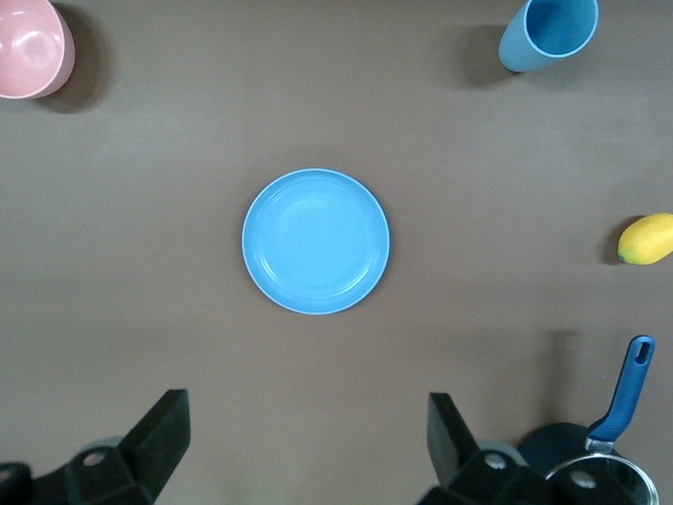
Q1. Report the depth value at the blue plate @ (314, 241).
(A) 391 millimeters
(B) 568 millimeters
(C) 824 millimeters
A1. (B) 568 millimeters

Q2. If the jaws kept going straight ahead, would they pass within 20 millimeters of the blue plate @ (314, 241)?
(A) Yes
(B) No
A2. (B) No

